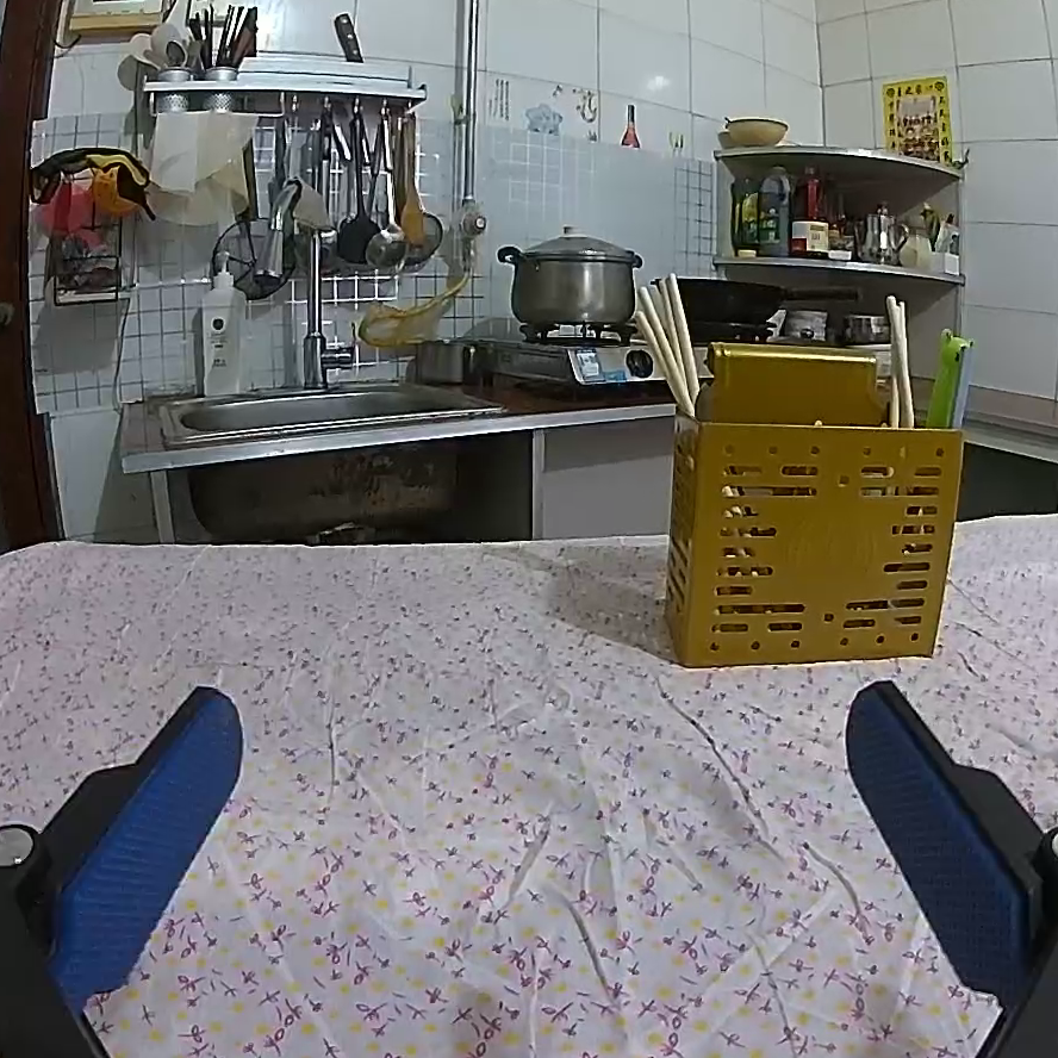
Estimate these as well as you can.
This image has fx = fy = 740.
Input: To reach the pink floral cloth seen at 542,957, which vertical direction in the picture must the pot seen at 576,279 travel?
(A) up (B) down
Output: B
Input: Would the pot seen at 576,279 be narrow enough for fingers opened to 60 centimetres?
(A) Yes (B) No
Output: A
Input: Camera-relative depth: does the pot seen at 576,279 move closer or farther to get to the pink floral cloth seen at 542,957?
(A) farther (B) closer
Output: B
